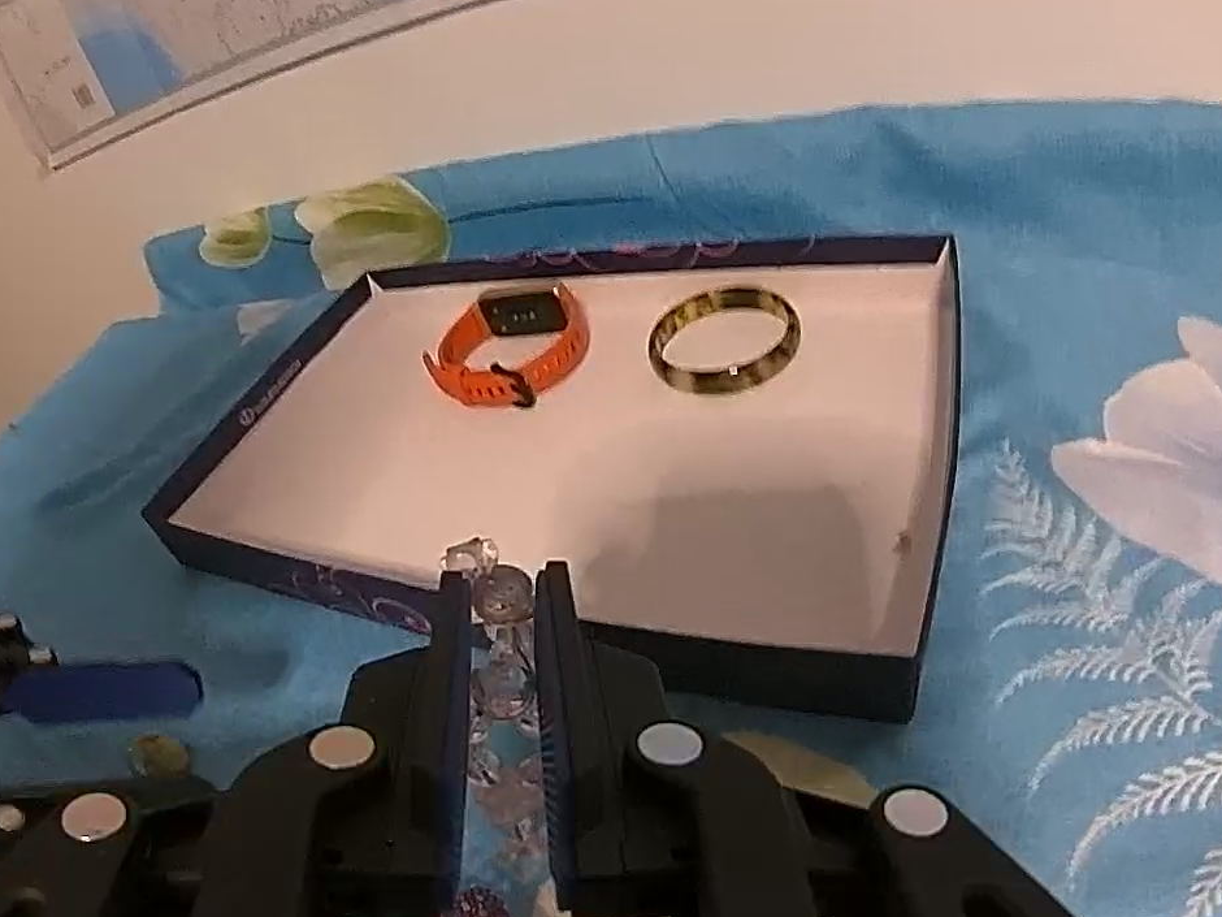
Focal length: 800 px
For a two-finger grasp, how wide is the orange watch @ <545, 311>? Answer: 6.9 cm, roughly.
